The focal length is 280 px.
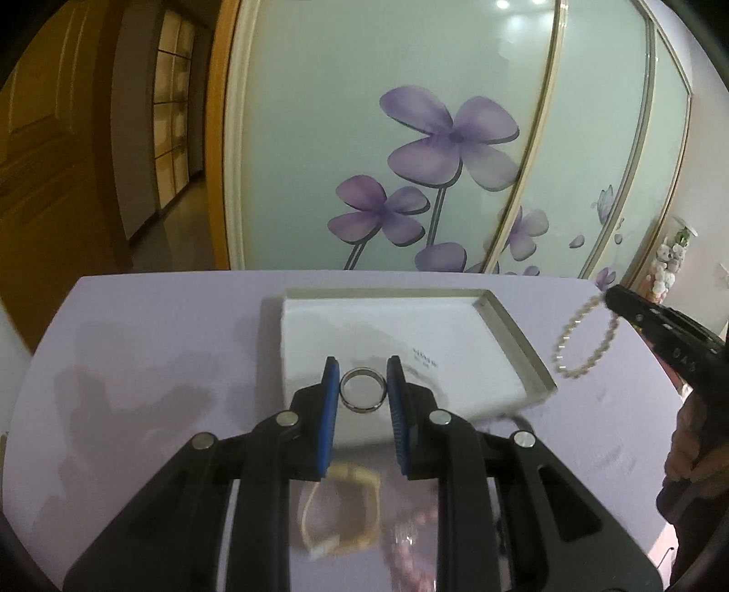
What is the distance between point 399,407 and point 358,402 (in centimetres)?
3.7

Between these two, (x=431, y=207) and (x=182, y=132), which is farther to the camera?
(x=182, y=132)

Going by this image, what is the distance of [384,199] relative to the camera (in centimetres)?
70.3

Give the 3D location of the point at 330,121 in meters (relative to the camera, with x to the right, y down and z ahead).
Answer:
(-0.076, -0.398, 0.541)

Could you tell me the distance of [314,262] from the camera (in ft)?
2.571

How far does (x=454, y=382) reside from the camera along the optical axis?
286mm

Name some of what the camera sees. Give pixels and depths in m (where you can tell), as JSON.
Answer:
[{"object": "silver ring", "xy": [363, 390]}, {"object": "bracelet", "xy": [585, 337]}, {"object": "cream-gold watch band", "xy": [342, 509]}, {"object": "white tray", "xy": [455, 328], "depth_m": 0.354}]

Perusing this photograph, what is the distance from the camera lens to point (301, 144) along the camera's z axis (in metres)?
0.563

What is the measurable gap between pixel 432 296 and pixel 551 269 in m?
1.082

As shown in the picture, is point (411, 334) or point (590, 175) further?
point (590, 175)

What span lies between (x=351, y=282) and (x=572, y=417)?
0.362 m

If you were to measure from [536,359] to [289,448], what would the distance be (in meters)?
0.335

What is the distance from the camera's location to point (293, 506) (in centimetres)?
16.5

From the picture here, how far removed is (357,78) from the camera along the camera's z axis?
48.2cm

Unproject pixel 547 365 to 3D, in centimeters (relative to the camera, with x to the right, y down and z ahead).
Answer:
(25.9, 9.7, 32.4)

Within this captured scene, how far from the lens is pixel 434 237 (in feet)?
2.677

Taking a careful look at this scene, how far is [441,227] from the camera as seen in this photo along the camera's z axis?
798 millimetres
